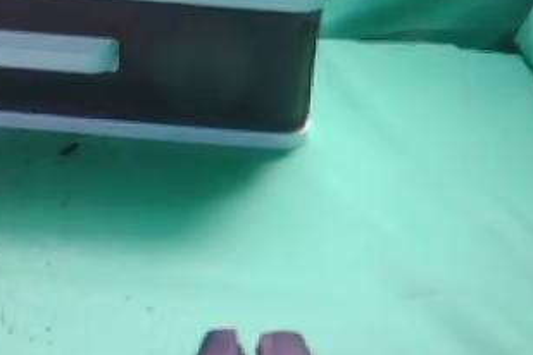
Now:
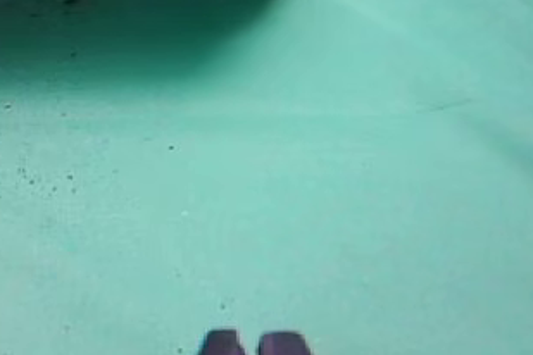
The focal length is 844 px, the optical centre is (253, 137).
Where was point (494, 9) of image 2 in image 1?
[465, 203]
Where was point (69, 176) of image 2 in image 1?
[48, 329]
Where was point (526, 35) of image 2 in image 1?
[494, 231]
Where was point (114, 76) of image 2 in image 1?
[101, 231]
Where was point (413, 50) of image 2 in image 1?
[387, 235]
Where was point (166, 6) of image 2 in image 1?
[157, 165]
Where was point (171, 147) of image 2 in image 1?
[150, 308]
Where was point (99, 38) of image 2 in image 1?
[90, 191]
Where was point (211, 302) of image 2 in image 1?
out of view
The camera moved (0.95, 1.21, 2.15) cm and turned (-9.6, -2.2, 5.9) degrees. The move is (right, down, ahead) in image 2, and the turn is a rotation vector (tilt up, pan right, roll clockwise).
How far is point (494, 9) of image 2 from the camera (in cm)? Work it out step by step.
Match in image 1: (465, 203)
Lens distortion: small
Without the rotation = (465, 203) rotated by (9.6, 2.2, -5.9) degrees = (499, 37)
Disparity in y = 37 − 9 = 28 px
Pixels from centre = 37 − 137 = -100 px
Depth = (focal length × move down − pixels from centre × move ahead) ÷ disparity = (844 × 1.21 − (-100) × 2.15) ÷ 28 = (1021.24 − (-215)) ÷ 28 = 1236.24 ÷ 28 = 44.2 cm
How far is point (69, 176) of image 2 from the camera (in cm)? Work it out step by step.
Match in image 1: (48, 329)
Lens distortion: small
Without the rotation = (48, 329) rotated by (9.6, 2.2, -5.9) degrees = (100, 201)
Disparity in x = 100 − 69 = 31 px
Pixels from centre = 100 − 253 = -153 px
Depth = (focal length × move right − pixels from centre × move ahead) ÷ disparity = (844 × 0.95 − (-153) × 2.15) ÷ 31 = (801.8 − (-328.95)) ÷ 31 = 1130.75 ÷ 31 = 36.5 cm
